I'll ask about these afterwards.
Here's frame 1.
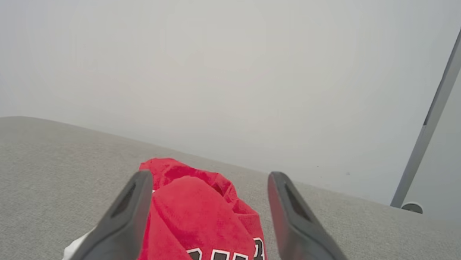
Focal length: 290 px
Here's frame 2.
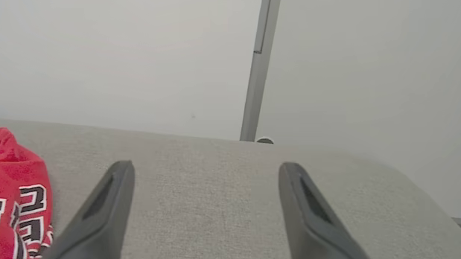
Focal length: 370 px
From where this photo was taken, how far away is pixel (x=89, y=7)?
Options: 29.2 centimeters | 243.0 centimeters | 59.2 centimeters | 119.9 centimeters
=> 59.2 centimeters
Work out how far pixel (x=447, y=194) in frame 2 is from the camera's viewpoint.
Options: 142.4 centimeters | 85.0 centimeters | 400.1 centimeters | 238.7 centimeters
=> 85.0 centimeters
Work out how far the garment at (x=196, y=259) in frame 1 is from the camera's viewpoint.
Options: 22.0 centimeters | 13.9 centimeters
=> 22.0 centimeters
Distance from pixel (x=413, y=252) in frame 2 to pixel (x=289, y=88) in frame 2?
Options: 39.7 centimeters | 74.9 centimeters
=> 39.7 centimeters
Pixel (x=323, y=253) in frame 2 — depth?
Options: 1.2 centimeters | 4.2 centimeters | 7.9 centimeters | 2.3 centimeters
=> 7.9 centimeters
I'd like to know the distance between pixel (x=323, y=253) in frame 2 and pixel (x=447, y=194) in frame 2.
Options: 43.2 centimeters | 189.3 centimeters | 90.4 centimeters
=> 90.4 centimeters
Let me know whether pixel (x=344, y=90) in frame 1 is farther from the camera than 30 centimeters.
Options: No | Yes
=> Yes
